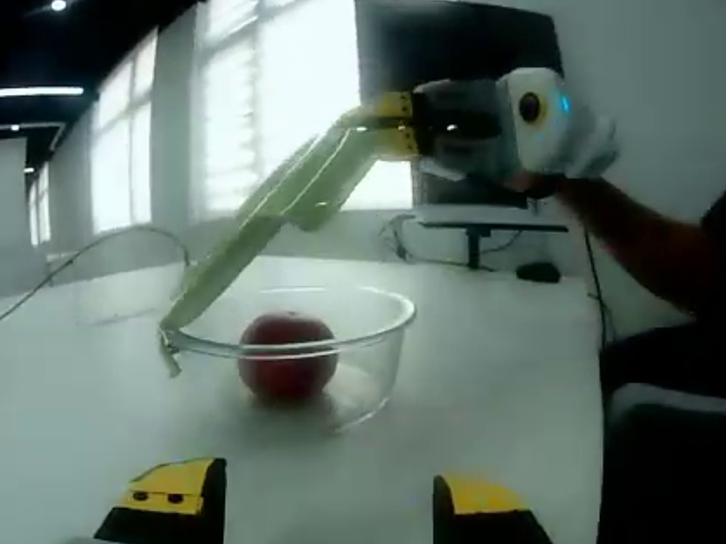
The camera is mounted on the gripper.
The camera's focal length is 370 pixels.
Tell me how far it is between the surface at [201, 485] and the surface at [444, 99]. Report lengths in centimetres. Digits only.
27.3
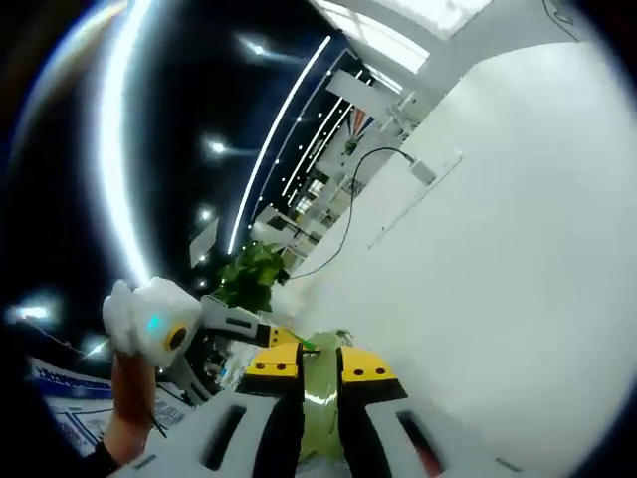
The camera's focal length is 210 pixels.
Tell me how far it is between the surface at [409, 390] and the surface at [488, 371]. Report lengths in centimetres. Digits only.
8.0
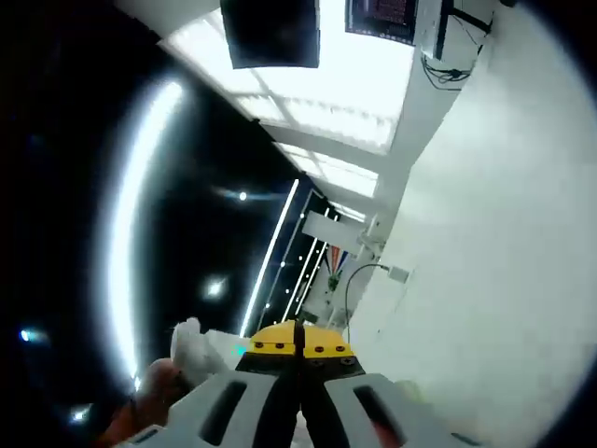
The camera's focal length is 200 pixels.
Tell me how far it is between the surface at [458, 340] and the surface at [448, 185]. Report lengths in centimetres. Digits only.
19.5
